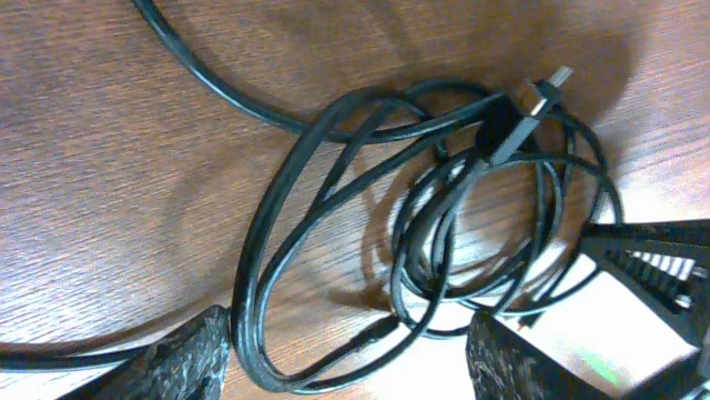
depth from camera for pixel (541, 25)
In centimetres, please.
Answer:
17.8cm
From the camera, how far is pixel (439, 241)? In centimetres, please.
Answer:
19.5cm
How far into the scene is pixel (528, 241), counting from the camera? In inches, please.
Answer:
9.3in
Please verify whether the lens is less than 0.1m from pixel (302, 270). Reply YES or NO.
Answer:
NO
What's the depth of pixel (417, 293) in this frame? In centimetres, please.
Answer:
20.5cm
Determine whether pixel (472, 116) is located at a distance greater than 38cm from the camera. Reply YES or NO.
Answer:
NO
